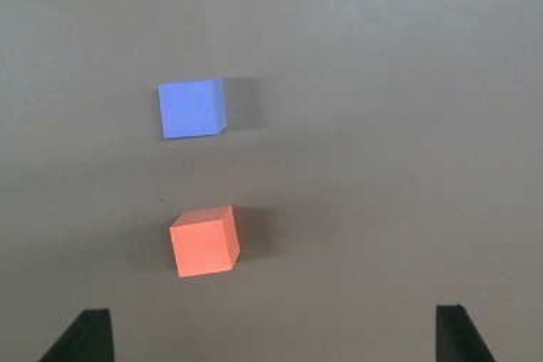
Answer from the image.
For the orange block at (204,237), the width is 2.8in.
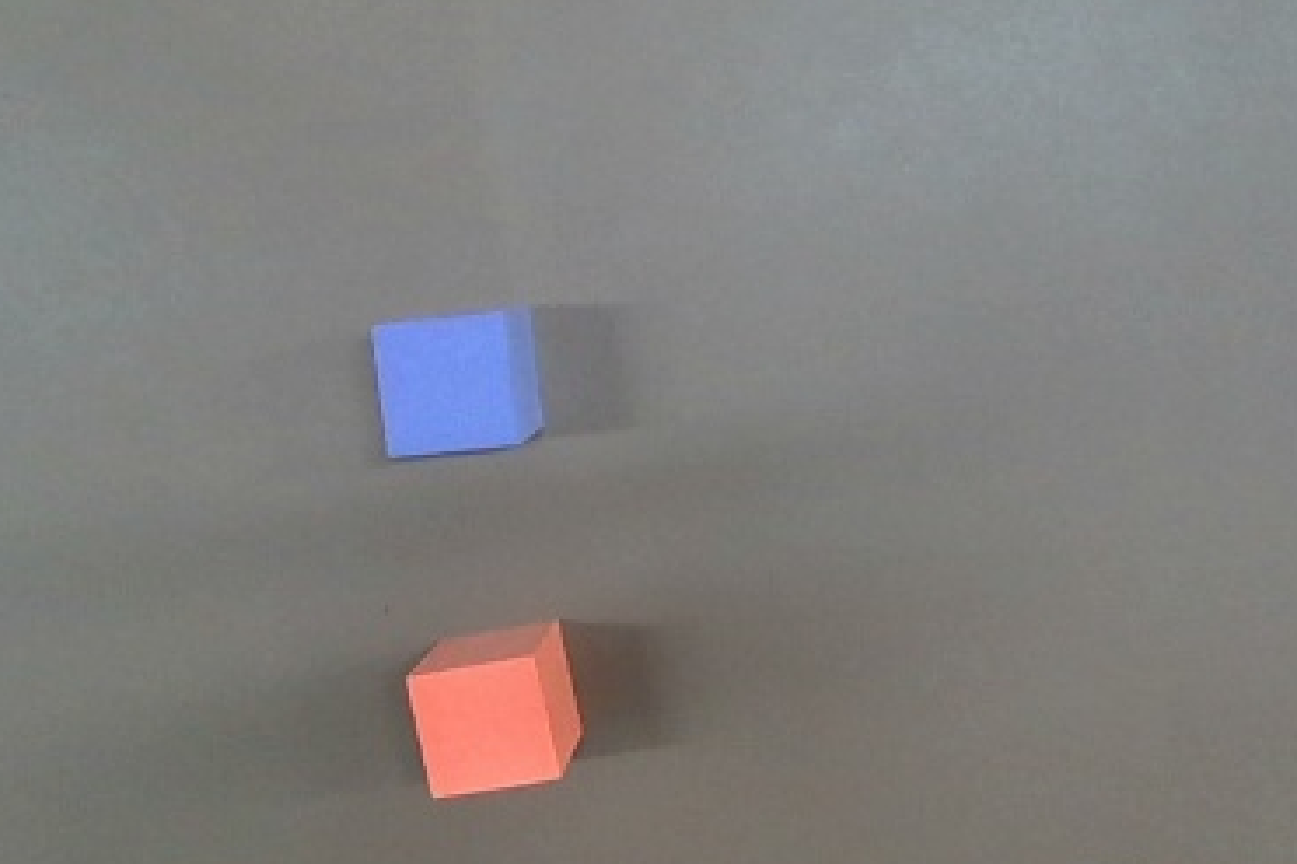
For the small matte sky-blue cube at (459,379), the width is 2.8in.
